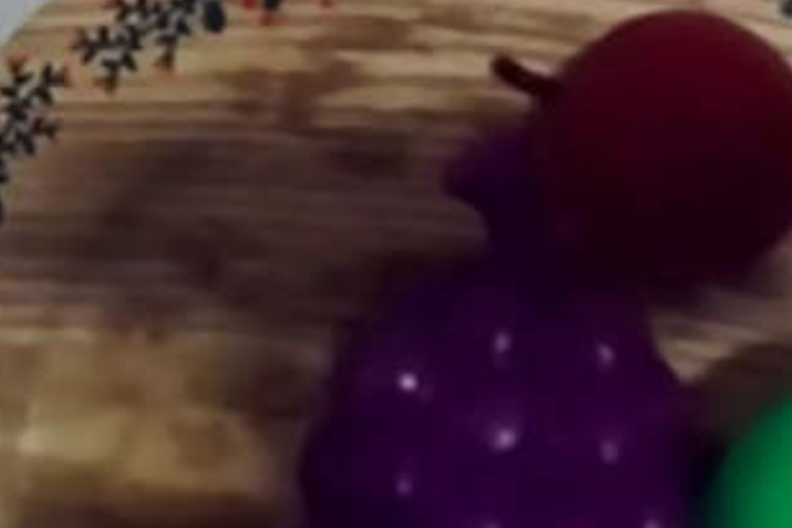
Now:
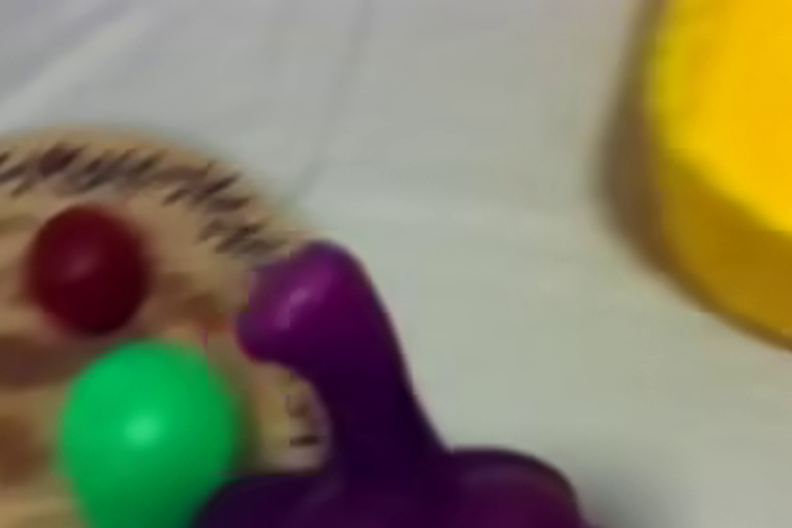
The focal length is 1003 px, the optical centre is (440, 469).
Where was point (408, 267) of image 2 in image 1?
out of view
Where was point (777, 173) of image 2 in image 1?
out of view
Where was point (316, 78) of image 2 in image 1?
out of view
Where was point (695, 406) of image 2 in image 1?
out of view
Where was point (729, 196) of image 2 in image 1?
out of view
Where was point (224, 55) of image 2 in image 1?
out of view
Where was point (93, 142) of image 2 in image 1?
out of view
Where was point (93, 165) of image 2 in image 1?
out of view
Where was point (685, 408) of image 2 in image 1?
out of view
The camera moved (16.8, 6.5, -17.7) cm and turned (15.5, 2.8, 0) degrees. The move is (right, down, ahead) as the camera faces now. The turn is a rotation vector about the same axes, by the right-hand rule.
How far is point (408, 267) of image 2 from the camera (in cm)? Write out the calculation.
In image 1: out of view, so can't triangulate
Depth by eye ≈ 38.1 cm
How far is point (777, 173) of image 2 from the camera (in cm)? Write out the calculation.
In image 1: out of view, so can't triangulate
Depth by eye ≈ 38.9 cm
